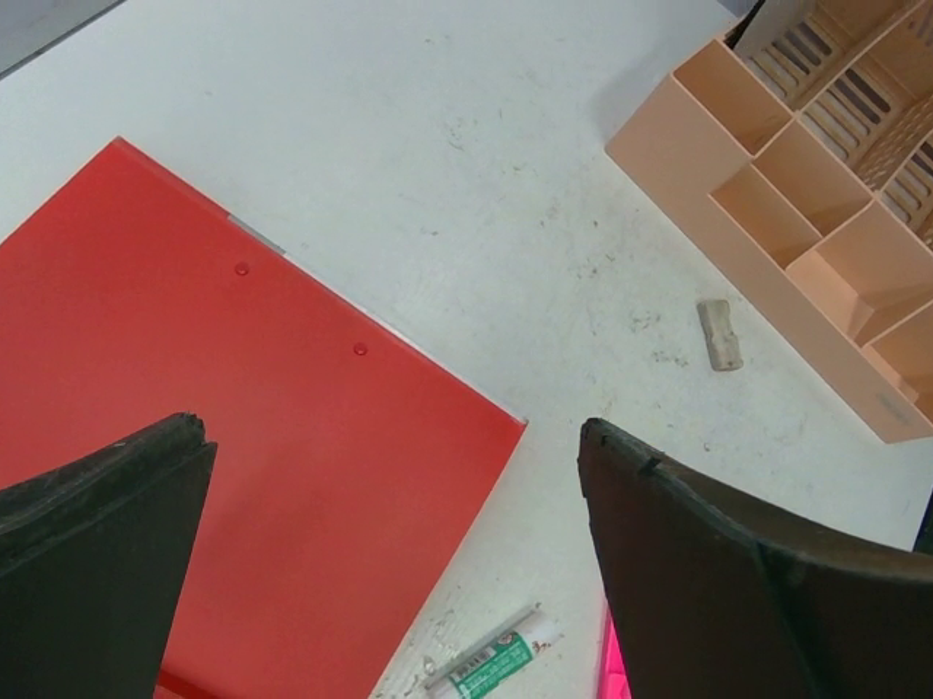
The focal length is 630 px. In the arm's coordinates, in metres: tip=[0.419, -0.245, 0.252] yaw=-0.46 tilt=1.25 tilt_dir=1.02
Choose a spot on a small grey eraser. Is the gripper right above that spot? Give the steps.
Small grey eraser: at (713, 309)
Going straight down, the gripper lands at: (302, 522)
Offset right in the image ~ 0.298 m
Offset up in the image ~ 0.167 m
Image right, in the arm's axes = (cos(yaw), sin(yaw)) = (cos(-0.46), sin(-0.46)) = (0.896, -0.444)
Image up, in the arm's axes = (-sin(yaw), cos(yaw)) = (0.444, 0.896)
Move = offset right * image right + offset up * image up = 0.298 * (0.896, -0.444) + 0.167 * (0.444, 0.896) = (0.341, 0.017) m
Goal = tip + move = (0.419, -0.245) + (0.341, 0.017) = (0.760, -0.228) m
Distance to move = sqrt(0.341**2 + 0.017**2) = 0.341 m
Lined up (within 0.02 m)? 0.341 >= 0.02, so no
